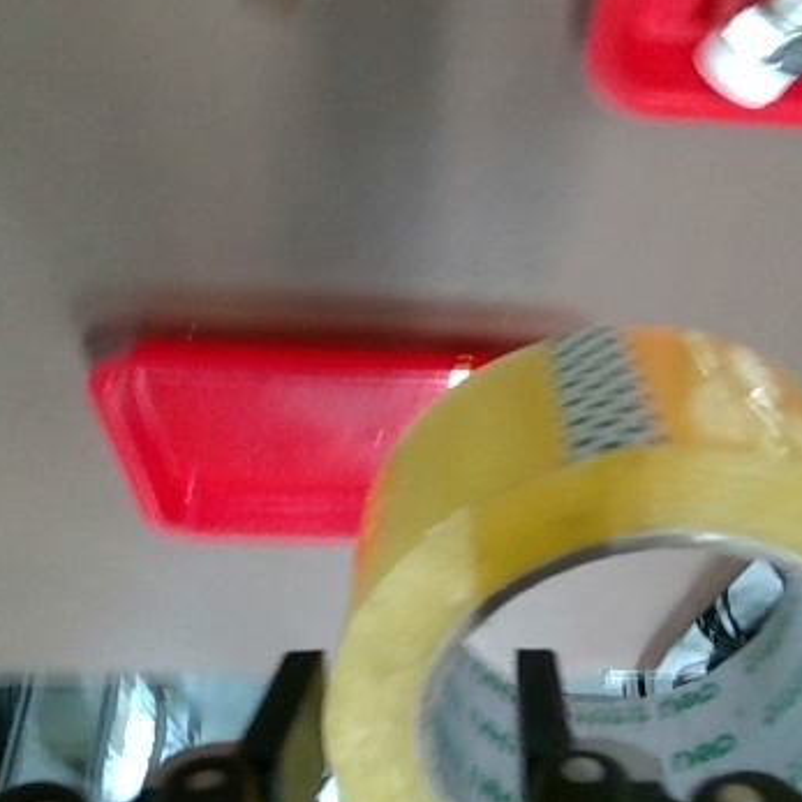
My fingers vs the tape: how far apart, left to right (millimetres)?
30 millimeters to the right
Vertical misalignment, gripper frame, to the tape: how much and which way (millimetres)?
52 millimeters up
